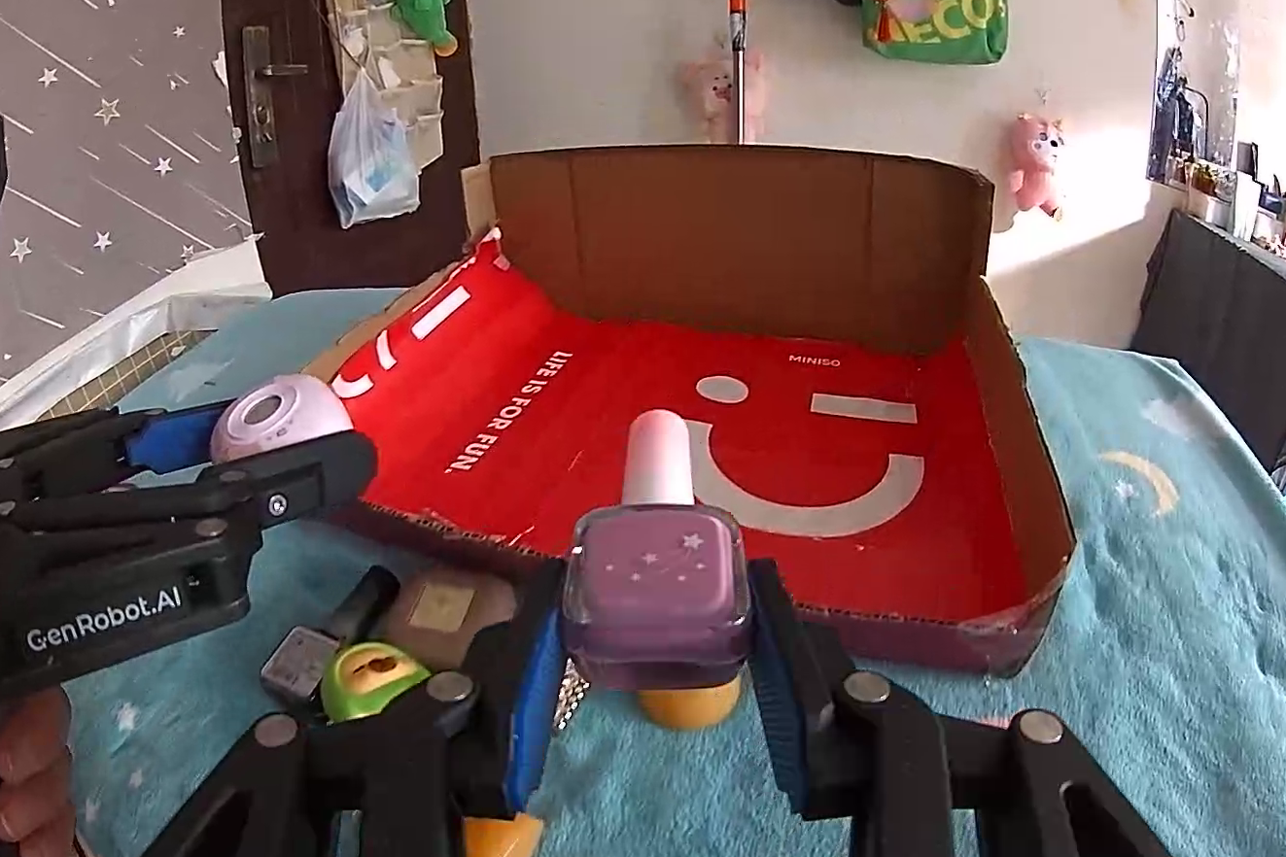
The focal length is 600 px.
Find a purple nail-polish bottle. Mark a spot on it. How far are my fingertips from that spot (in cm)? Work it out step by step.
Where the fingertips would meet: at (659, 589), depth ≈ 12.9 cm
Purple nail-polish bottle: at (653, 596), depth ≈ 10.5 cm
Ahead = object depth - fingertip depth = 10.5 - 12.9 = -2.4 cm
Right of the fingertips ≈ -0.1 cm
Down from the fingertips ≈ -0.6 cm
Distance = sqrt(ahead^2 + right^2 + down^2) = sqrt((-2.4)^2 + (-0.1)^2 + (-0.6)^2) = 2.5 cm
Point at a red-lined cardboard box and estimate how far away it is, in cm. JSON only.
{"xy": [1031, 430], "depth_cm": 20.2}
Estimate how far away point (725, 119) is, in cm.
119.3
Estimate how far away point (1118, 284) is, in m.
1.185
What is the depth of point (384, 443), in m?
0.320
